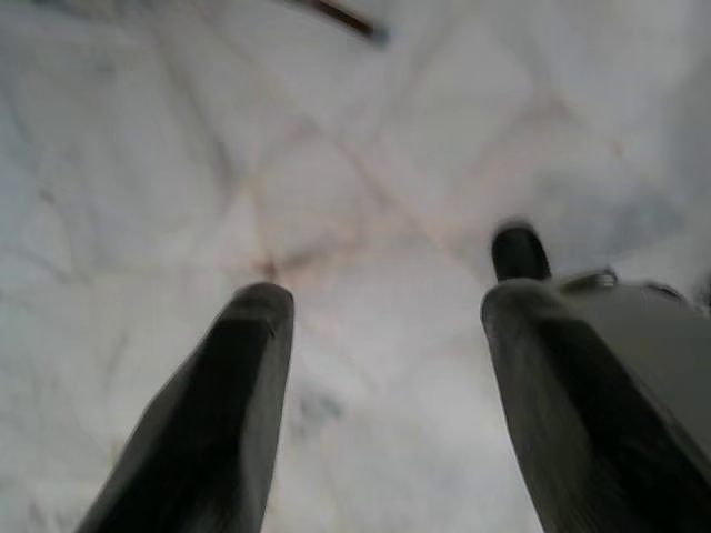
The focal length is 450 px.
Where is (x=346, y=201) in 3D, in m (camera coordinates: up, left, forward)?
(0.103, 0.024, 0.696)

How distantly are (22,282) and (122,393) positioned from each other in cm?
30.8

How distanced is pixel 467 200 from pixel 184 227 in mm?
500

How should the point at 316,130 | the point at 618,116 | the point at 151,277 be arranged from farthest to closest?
1. the point at 151,277
2. the point at 316,130
3. the point at 618,116

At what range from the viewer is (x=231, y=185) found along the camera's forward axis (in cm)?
77.6

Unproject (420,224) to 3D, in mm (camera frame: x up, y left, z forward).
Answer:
(64, -88, 673)

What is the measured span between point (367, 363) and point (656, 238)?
1.486 ft

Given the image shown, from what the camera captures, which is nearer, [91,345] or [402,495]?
[402,495]

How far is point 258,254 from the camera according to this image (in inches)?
29.53

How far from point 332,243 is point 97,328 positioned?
51.3cm

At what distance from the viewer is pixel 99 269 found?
0.853 m

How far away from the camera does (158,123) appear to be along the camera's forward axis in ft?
2.738

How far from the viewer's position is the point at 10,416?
0.912 meters

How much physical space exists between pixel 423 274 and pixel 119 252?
580 millimetres

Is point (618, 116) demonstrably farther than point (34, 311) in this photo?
No

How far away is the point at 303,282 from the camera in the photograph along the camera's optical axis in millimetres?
730

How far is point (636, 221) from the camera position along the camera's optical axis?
0.615m

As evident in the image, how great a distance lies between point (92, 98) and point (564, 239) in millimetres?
883

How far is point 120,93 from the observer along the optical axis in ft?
2.780

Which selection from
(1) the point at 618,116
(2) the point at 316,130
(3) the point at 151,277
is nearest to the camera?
(1) the point at 618,116

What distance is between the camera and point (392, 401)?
0.717m

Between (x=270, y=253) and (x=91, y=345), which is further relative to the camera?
(x=91, y=345)

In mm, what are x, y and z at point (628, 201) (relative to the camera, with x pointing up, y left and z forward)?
(91, -367, 615)
